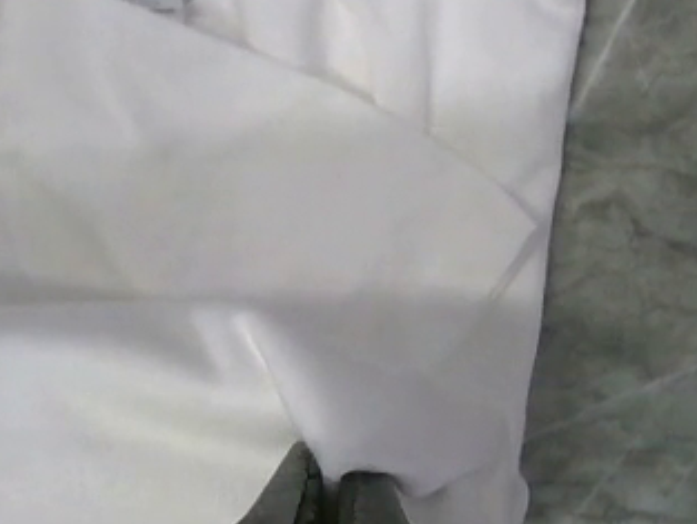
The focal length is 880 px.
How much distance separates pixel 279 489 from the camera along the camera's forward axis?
11.4cm

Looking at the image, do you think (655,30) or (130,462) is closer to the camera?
(130,462)

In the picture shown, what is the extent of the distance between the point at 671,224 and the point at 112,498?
0.195 meters

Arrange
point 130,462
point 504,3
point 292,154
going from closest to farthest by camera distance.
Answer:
point 130,462, point 504,3, point 292,154

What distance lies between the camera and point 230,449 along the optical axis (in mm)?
148

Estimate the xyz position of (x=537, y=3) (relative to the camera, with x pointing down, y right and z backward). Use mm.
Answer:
(-74, 55, -260)

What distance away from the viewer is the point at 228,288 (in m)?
0.288

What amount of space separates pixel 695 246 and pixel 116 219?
0.186 meters

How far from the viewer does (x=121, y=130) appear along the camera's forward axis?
287 mm

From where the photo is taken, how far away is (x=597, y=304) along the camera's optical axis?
0.280 m

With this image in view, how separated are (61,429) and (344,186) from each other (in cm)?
14.8

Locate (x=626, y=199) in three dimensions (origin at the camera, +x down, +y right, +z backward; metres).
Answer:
(-0.019, 0.087, -0.274)

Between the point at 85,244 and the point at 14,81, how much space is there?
5.6 cm

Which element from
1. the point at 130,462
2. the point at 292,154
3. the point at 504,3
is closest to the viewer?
the point at 130,462

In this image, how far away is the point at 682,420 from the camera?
0.923 feet

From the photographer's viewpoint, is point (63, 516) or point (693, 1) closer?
point (63, 516)

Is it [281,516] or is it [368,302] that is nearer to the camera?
[281,516]

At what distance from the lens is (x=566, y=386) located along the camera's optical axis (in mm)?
285

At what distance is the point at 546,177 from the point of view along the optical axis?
27.5 centimetres

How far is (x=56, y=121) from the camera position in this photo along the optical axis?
29.1 centimetres

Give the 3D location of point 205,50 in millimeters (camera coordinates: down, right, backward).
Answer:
(-65, -44, -279)

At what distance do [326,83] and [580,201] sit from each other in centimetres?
8.7

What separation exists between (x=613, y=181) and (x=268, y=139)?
0.109 meters
